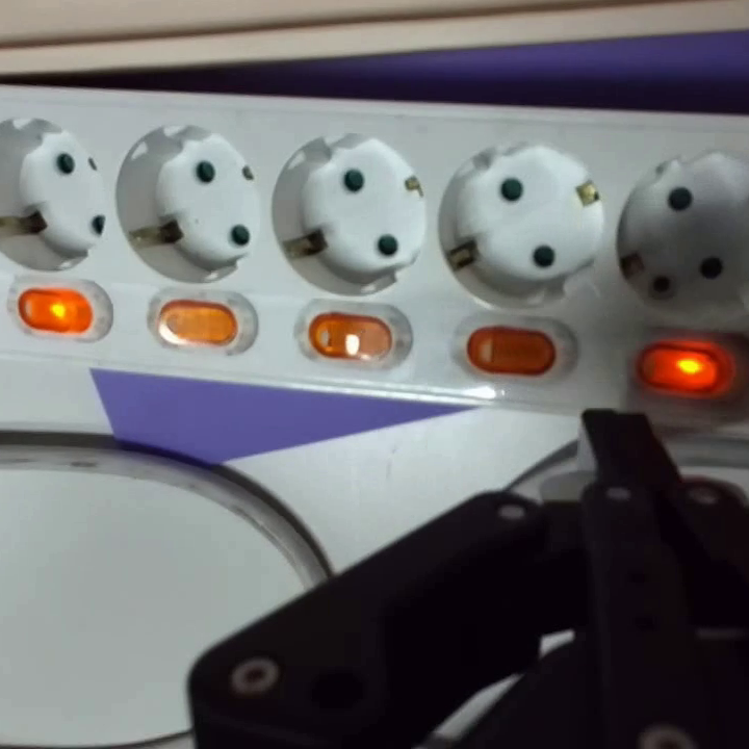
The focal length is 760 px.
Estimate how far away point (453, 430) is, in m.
0.238
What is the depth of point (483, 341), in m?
0.190
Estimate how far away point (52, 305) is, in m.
0.208
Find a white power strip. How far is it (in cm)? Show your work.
Location: (535, 242)
Opposite edges: (433, 399), (445, 106)
Size in the image = √((445 − 433)² + (399 − 106)²) = 293 px
Physical size ≈ 7.2 cm
Depth = focal length × physical size / size in the image = 760 × 7.2 / 293 = 18.7 cm
